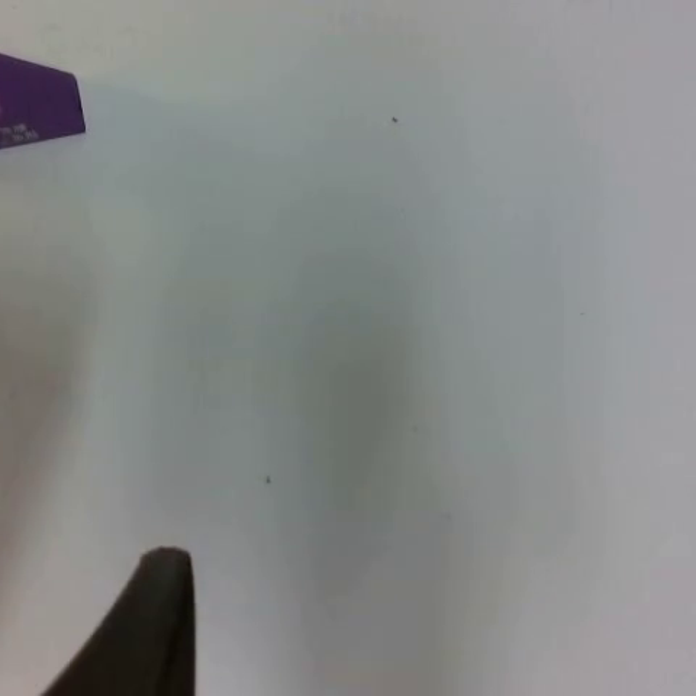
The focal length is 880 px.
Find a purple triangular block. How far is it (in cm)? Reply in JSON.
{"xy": [16, 102], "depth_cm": 37.0}
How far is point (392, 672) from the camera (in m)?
0.340
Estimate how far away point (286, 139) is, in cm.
39.2
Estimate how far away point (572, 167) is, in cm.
38.4
